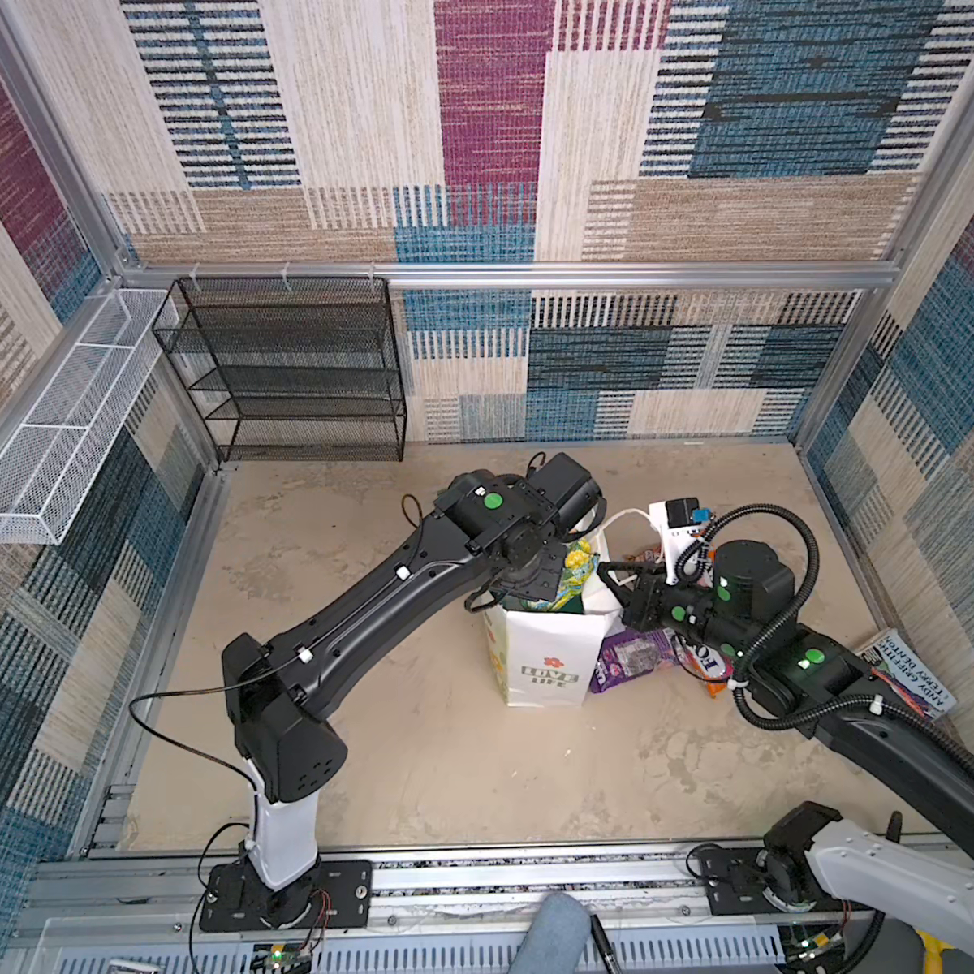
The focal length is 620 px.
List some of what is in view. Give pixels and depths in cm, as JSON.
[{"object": "black wire shelf rack", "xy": [294, 368], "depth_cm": 113.5}]
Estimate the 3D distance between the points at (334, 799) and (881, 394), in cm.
107.2
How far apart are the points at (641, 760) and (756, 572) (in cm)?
41.4
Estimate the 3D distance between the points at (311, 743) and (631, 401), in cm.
94.7
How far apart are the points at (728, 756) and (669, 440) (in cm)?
65.6
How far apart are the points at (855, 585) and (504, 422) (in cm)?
69.4
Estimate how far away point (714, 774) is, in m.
0.843
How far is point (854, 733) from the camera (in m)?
0.511
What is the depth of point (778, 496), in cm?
116.3
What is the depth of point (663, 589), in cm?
66.5
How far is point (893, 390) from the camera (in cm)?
101.2
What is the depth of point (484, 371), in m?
1.157
